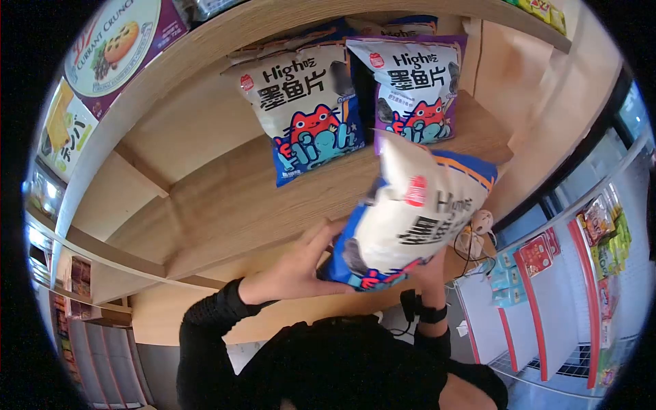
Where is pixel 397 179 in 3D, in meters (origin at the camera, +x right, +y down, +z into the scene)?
(0.041, -0.026, 0.152)

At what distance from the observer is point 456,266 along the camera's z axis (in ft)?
3.099

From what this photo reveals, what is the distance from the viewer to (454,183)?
0.594ft

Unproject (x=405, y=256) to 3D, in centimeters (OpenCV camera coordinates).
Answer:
(6.4, 4.3, 20.5)

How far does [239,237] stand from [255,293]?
0.611ft

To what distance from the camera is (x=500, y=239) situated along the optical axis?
1252 millimetres

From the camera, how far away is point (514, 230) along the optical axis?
3.595ft

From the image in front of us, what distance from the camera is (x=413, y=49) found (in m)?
0.236

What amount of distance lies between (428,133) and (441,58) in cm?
14.3

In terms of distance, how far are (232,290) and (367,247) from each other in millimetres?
201

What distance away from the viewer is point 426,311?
0.341 metres

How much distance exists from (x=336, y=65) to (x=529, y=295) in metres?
0.958

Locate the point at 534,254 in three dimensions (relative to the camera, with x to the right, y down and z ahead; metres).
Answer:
(0.702, 0.149, 0.518)

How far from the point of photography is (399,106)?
11.71 inches

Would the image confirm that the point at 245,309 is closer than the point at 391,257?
No

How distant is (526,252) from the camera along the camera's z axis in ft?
1.777

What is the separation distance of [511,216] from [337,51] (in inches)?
53.55

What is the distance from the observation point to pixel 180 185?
18.02 inches

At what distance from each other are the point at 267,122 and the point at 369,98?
0.627 feet
